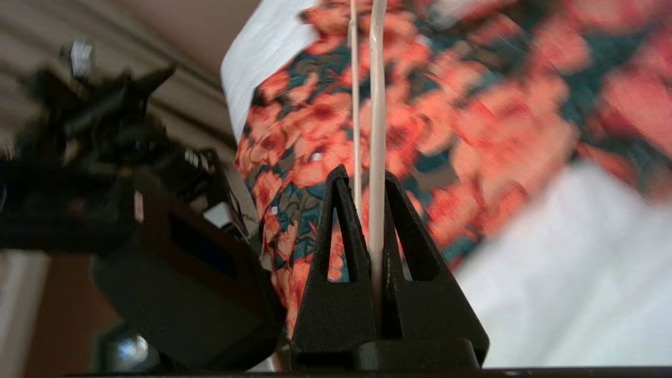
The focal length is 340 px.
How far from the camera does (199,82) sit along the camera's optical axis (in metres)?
1.556

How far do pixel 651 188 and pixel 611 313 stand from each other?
9.0 centimetres

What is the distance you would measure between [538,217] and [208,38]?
1628 millimetres

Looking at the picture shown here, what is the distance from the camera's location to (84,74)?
561mm

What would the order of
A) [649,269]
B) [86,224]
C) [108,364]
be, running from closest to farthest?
1. [649,269]
2. [86,224]
3. [108,364]

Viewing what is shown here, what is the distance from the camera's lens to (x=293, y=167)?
523mm

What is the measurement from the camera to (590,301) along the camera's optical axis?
0.238 meters

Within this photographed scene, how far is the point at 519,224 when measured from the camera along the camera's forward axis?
0.945 feet

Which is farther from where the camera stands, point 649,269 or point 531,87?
point 531,87

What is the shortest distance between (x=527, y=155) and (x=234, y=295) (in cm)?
37.7

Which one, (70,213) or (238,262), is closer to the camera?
(70,213)

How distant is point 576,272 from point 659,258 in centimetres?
4.8

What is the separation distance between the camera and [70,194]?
35.8 centimetres

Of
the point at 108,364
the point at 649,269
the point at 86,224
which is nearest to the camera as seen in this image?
the point at 649,269

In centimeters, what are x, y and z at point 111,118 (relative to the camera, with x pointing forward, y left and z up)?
(61.1, 41.3, 13.3)

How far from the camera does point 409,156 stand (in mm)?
384

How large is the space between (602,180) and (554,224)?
0.157 feet

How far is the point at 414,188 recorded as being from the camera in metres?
0.367

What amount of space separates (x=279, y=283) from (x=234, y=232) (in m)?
0.155

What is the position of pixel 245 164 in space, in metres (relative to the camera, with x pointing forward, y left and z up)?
(0.660, 0.179, 0.053)

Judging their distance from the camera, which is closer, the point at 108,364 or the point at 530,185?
the point at 530,185

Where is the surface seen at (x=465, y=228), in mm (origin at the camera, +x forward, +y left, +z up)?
(308, -118, -35)

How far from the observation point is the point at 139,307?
0.365 m
